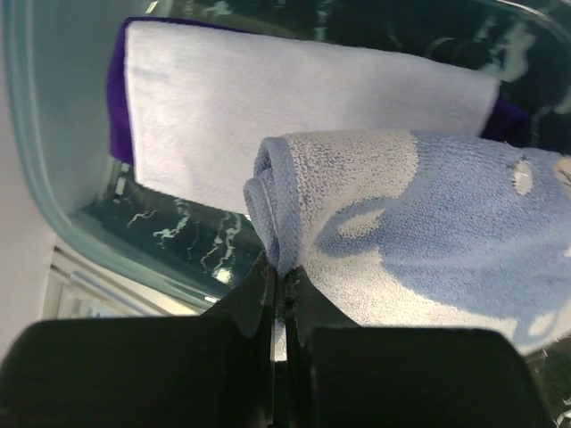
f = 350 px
Q: depth from camera for the white towel seen at (293, 116)
A: 22.2 cm.
Q: Depth reading at point (118, 198)?
A: 35.8 cm.
Q: What distance is the blue towel seen at (420, 232) from the camera at?
A: 15.5 cm.
Q: From the camera's viewpoint, is point (504, 209) closer in than the purple towel seen at (116, 107)? (Y/N)
A: Y.
Q: When you look at this photo, can you tell me which of the two, point (186, 158) or point (436, 279), is positioned farther away from the camera that took it?
A: Point (186, 158).
Q: Say the depth of the teal tub seen at (40, 178).
A: 26.5 cm.
Q: camera to point (326, 319) distance pls
A: 7.9 cm.
